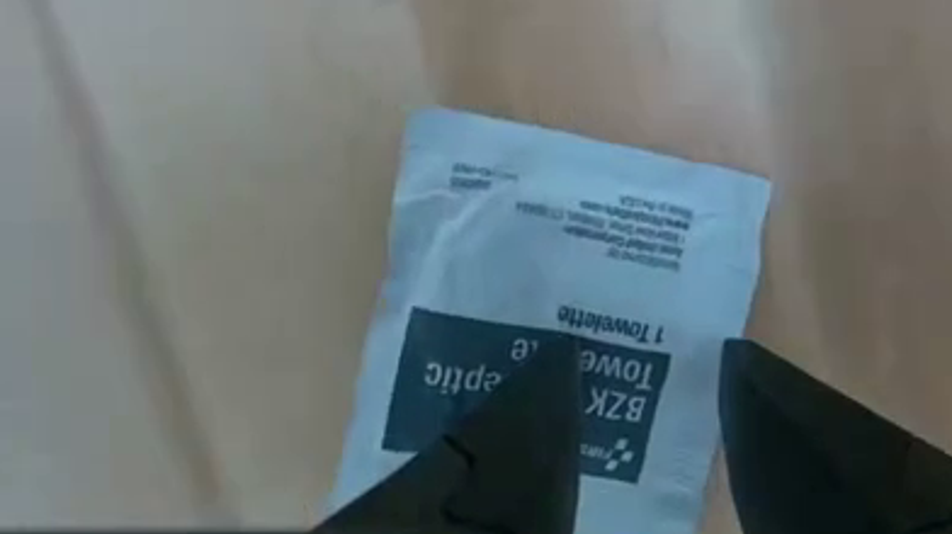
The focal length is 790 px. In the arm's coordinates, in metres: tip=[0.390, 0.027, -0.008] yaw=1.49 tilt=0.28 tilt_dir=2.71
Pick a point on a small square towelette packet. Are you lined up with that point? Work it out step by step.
Small square towelette packet: pixel (581, 265)
Going straight down, the gripper lands at: (650, 367)
Error right in the image: about -0.010 m
Error up in the image: about 0.014 m
Image right, in the arm's axes = (cos(yaw), sin(yaw)) = (cos(1.49), sin(1.49)) = (0.081, 0.997)
Image up, in the arm's axes = (-sin(yaw), cos(yaw)) = (-0.997, 0.081)
Move = error right * image right + error up * image up = -0.010 * (0.081, 0.997) + 0.014 * (-0.997, 0.081) = (-0.015, -0.009) m
Goal = tip + move = (0.390, 0.027) + (-0.015, -0.009) = (0.375, 0.018) m
Distance to move = sqrt((-0.015)^2 + (-0.009)^2) = 0.017 m
Lined up (within 0.02 m)? 0.017 < 0.02, so yes
